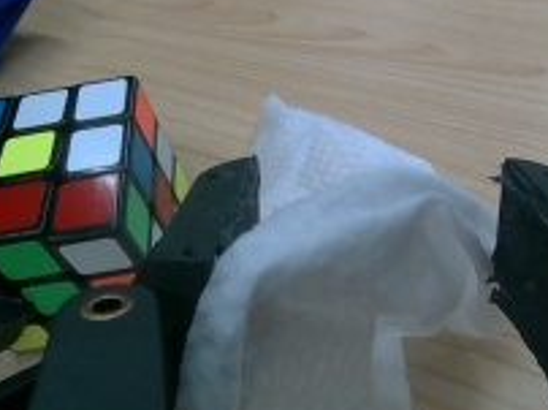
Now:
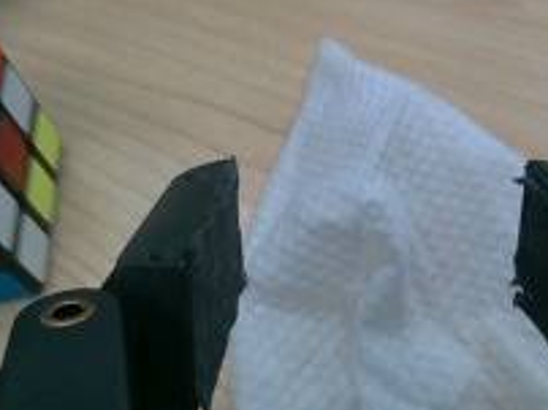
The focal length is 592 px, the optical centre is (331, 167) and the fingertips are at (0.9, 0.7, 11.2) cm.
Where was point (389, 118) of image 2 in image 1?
[305, 144]
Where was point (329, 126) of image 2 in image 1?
[265, 156]
